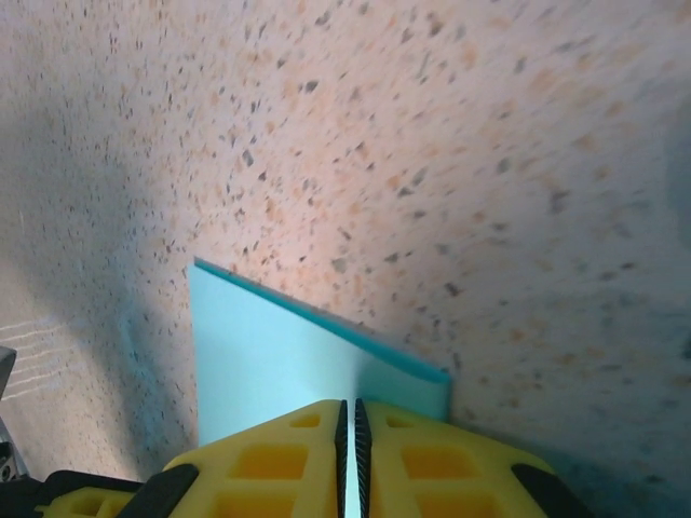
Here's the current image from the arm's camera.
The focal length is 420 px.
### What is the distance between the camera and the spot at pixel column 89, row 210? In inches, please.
Approximately 7.9in.

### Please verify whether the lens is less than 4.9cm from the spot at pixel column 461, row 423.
No

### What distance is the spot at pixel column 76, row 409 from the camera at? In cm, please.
27.7cm, roughly.

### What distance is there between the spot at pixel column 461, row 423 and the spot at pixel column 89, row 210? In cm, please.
Just about 19.6cm.

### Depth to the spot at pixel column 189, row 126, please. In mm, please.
127mm or so.

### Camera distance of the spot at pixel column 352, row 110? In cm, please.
Its depth is about 8.5cm.

